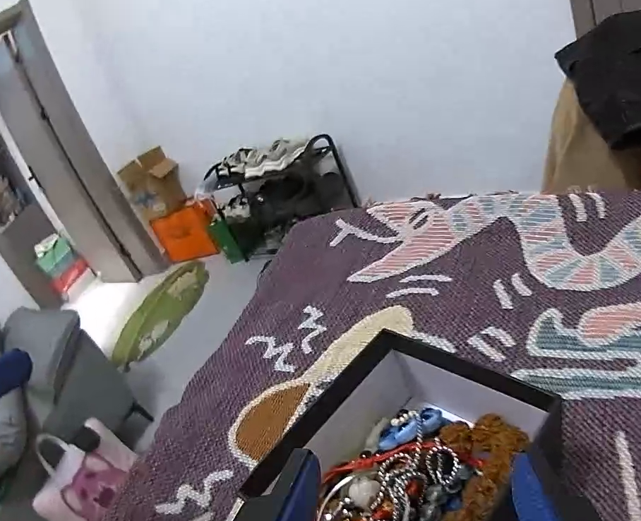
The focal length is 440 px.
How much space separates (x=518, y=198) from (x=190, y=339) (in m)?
1.739

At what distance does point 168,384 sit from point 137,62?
1.597 meters

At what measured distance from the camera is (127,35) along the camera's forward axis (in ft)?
6.162

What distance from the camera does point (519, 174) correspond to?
5.075 ft

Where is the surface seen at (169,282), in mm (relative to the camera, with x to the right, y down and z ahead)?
(-901, 99, 2487)

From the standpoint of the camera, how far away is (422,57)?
1444 mm

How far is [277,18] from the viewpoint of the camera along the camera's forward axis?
1573 millimetres

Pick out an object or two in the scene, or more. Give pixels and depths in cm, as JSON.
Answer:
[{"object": "jewelry", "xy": [407, 498], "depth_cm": 16.7}]

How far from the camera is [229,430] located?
29.0cm

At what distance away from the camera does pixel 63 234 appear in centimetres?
314.6

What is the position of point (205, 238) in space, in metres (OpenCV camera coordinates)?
(-0.655, -0.139, 2.430)

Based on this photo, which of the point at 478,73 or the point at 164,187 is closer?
the point at 478,73

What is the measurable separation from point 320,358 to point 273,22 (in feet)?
5.461

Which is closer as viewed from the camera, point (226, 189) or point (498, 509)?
point (498, 509)

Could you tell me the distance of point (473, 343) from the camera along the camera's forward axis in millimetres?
266

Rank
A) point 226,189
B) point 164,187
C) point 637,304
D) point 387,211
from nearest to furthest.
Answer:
point 637,304 → point 387,211 → point 226,189 → point 164,187

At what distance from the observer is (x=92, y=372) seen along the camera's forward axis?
1.305 m

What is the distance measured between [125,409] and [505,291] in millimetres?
1490
